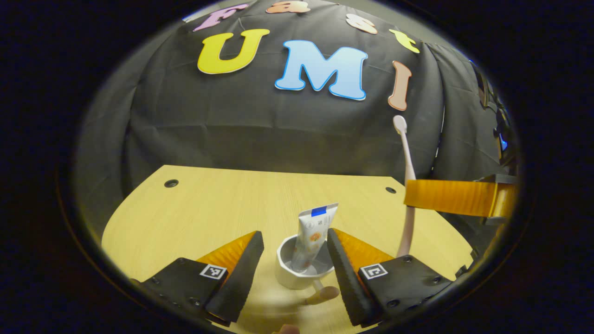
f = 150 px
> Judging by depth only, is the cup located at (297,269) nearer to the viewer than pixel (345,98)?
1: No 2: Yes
2: Yes
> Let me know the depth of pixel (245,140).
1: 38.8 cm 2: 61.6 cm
2: 61.6 cm
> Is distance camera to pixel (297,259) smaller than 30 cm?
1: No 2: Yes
2: Yes
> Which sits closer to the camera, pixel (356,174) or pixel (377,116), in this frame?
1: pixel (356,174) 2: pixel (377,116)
2: pixel (377,116)
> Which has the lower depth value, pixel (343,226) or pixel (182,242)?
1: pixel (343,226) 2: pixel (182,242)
2: pixel (182,242)
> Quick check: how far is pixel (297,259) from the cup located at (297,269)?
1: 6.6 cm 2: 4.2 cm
2: 4.2 cm
